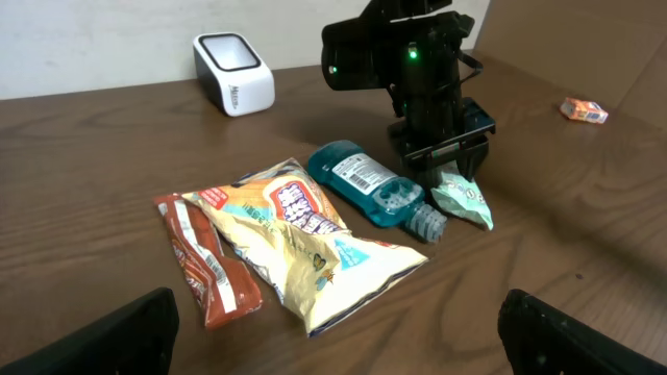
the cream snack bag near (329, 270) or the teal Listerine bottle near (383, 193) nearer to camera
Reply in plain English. Out of the cream snack bag near (329, 270) and the teal Listerine bottle near (383, 193), closest to the camera is the cream snack bag.
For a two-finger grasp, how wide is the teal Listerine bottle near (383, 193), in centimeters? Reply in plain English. Side to side, the width of the teal Listerine bottle near (383, 193) is about 5.6 centimeters.
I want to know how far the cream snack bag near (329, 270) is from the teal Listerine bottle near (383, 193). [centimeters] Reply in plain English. The segment joining the cream snack bag near (329, 270) and the teal Listerine bottle near (383, 193) has a length of 14.4 centimeters.
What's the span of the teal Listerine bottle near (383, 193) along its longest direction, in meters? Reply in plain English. At full length, the teal Listerine bottle near (383, 193) measures close to 0.171 meters.
